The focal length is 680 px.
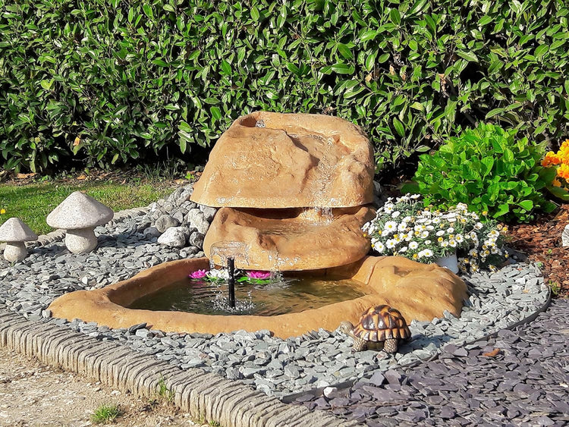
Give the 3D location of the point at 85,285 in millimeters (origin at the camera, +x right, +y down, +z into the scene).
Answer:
(-1597, 578, 5484)

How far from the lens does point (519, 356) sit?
4012 millimetres

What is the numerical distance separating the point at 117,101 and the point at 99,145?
2.54 feet

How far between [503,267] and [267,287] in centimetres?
195

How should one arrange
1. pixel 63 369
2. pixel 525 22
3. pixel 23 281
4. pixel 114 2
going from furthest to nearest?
1. pixel 114 2
2. pixel 525 22
3. pixel 23 281
4. pixel 63 369

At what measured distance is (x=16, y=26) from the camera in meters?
9.42

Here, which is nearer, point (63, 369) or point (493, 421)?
point (493, 421)

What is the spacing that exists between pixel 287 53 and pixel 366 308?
13.6ft

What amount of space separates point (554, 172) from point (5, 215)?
5936mm

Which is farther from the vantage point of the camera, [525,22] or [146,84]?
[146,84]

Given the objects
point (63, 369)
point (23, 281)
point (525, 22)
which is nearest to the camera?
point (63, 369)

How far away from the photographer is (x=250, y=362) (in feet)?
12.8

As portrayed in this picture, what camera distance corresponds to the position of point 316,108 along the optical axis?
25.7 ft

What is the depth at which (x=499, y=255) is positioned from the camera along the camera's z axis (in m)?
5.73

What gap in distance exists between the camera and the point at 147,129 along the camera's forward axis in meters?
9.27

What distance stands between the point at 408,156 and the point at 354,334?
3874mm

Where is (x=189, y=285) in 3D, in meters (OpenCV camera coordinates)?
(-0.78, 0.59, 5.64)

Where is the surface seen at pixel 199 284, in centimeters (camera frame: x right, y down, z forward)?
(-71, 58, 567)

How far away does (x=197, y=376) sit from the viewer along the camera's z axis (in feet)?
12.1

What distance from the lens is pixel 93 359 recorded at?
13.1 feet

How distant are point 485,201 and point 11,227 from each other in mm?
4185

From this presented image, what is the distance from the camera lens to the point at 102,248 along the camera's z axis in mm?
6375

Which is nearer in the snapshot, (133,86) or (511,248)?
(511,248)
